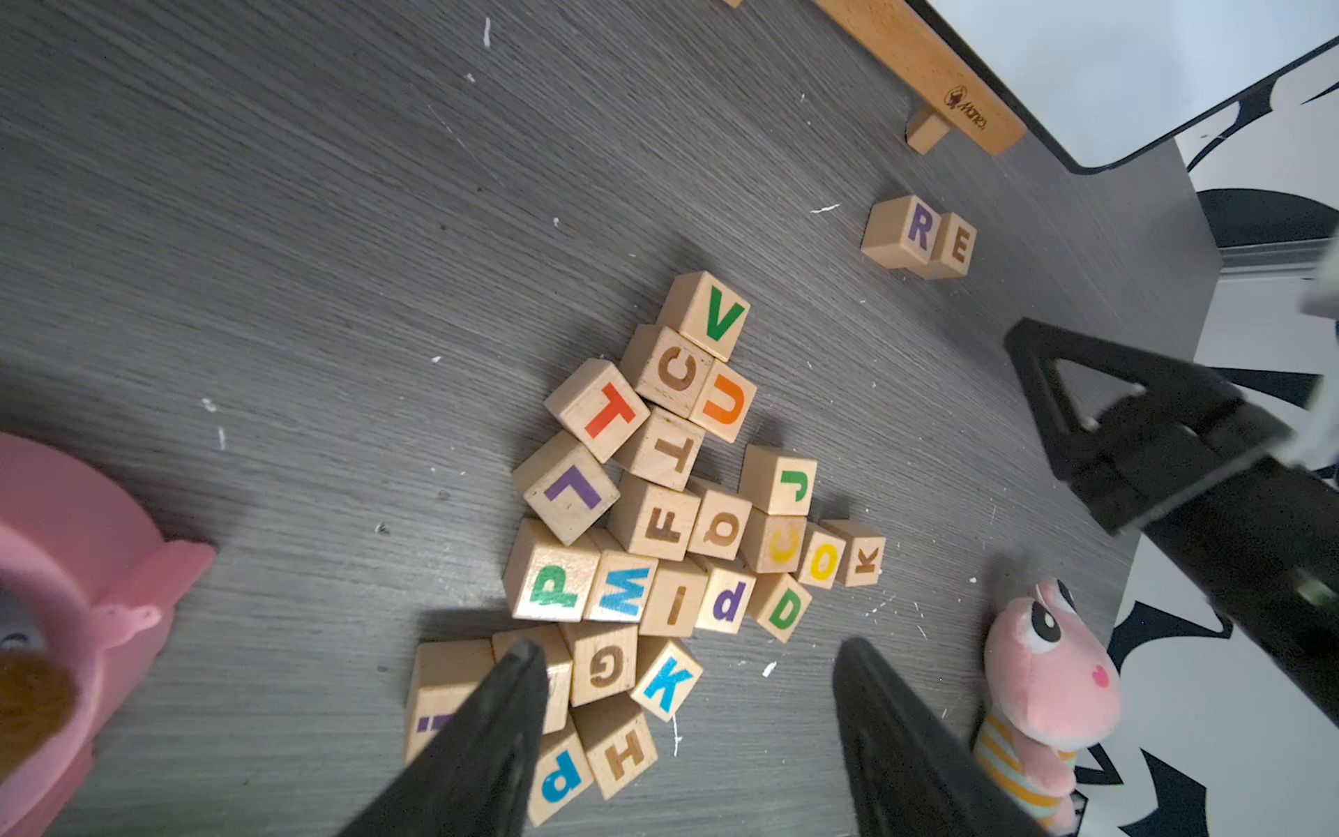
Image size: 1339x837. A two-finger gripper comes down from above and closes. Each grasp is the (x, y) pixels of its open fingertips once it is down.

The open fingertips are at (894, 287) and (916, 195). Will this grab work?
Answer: Yes

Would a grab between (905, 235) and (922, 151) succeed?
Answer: No

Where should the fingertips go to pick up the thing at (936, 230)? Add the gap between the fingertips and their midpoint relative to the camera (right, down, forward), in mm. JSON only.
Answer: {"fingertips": [[893, 303], [917, 179]], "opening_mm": 74, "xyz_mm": [147, -99, 300]}

